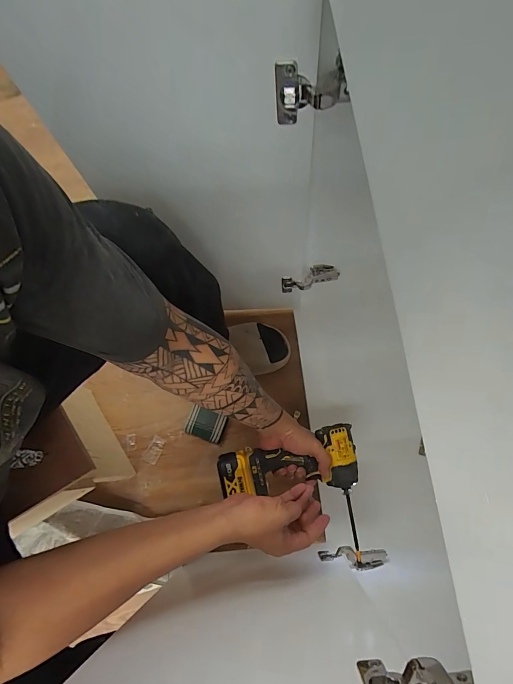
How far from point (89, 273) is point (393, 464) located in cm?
69.5

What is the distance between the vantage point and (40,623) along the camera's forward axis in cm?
29.3

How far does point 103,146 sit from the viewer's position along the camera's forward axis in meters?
0.521

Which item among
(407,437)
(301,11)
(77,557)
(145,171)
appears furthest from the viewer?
(407,437)

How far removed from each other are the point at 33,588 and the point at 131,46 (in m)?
0.532

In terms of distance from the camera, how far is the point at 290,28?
0.320 m

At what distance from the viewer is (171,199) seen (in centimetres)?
56.8

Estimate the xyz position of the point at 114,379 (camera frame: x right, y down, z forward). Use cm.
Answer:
(-32.5, 10.0, 85.4)

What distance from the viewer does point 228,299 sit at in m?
0.805

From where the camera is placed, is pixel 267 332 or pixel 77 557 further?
pixel 267 332

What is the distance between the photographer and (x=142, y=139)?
508 mm

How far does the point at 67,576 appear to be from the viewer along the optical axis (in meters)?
0.325

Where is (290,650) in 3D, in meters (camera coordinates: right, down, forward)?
(0.041, 0.381, 0.367)

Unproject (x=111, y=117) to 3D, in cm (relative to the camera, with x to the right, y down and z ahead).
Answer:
(-16.9, -26.2, 49.2)

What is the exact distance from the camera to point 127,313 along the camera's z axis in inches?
12.70

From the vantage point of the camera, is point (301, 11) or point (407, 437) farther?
point (407, 437)

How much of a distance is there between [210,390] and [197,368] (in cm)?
4.1

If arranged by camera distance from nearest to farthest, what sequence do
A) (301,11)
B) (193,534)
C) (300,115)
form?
(301,11) < (193,534) < (300,115)

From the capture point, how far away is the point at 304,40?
32.9 cm

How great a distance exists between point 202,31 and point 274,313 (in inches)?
22.00

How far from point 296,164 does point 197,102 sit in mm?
128

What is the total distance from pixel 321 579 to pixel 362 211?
23.01 inches

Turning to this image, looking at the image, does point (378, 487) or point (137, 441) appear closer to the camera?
point (378, 487)
